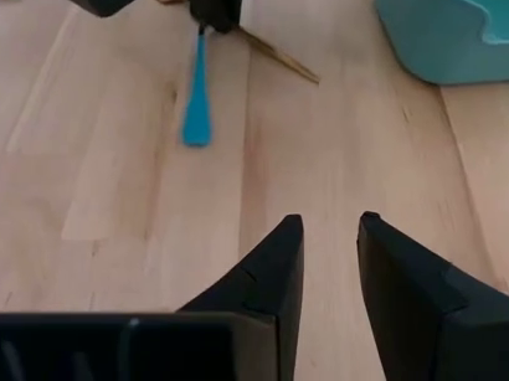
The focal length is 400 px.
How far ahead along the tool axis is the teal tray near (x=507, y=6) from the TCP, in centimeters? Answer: 27.8 centimeters
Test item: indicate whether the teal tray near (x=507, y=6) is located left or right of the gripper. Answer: right
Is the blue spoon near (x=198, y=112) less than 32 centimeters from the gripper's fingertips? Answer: yes
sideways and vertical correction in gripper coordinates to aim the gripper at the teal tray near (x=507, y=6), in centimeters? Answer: 17.2 centimeters to the right; 5.9 centimeters up
